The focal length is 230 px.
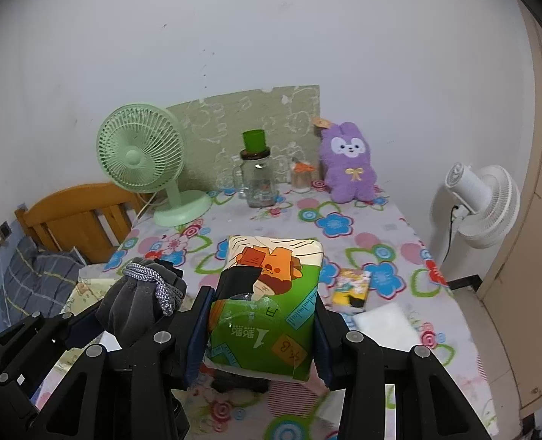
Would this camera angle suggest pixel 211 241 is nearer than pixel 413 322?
No

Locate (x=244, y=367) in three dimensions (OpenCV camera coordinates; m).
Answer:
(-0.010, 0.060, 0.081)

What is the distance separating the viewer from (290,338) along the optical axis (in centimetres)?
8.5

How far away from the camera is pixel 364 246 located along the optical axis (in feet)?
1.399

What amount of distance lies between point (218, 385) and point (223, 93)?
0.640m

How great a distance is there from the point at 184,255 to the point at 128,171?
8.84 inches

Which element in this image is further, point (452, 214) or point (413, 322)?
point (452, 214)

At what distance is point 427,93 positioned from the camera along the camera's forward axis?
52.4 centimetres

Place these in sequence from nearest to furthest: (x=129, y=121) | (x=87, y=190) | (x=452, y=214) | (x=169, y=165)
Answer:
(x=129, y=121), (x=169, y=165), (x=452, y=214), (x=87, y=190)

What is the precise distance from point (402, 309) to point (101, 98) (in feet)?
3.042

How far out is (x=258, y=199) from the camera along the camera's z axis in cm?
57.3

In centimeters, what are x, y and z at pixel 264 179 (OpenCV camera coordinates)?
(-1.5, -9.6, 54.9)

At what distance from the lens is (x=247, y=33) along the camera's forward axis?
465 millimetres

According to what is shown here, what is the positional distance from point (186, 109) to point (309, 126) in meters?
0.352

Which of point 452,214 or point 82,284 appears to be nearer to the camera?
point 82,284

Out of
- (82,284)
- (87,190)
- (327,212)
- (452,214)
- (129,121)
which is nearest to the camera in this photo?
(82,284)

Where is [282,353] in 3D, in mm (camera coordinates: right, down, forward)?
(5, 53, 82)

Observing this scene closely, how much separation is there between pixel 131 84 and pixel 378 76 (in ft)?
2.332

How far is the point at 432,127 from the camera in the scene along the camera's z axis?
581 mm

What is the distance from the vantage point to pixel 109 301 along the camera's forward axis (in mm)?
107

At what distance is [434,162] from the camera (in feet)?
2.120

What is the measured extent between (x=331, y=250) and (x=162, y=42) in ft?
2.258

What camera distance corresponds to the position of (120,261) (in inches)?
18.36
